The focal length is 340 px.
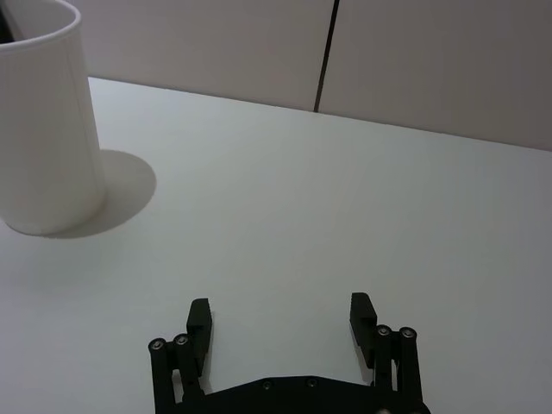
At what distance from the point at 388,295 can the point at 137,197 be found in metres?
0.20

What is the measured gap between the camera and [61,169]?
0.664ft

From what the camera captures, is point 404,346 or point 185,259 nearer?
point 404,346

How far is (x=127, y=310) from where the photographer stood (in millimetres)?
202

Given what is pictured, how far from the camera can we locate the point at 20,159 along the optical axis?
18.4 cm

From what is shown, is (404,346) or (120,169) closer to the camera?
(404,346)

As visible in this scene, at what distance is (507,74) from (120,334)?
38.6 cm

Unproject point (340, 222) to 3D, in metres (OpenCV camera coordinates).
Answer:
(0.053, 0.012, 0.273)

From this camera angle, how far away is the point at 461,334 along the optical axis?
0.21m

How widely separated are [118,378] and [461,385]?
18.5 cm

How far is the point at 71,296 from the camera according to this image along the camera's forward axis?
0.20 metres

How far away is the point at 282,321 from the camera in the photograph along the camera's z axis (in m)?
0.20

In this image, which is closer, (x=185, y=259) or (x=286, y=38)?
(x=185, y=259)

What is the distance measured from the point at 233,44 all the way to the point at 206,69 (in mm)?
40

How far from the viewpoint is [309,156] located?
318 mm

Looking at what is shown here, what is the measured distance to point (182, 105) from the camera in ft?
1.15

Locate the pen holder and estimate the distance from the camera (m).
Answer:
[38,120], 0.175 m

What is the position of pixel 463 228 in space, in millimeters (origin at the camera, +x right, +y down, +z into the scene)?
(159, 18, 284)
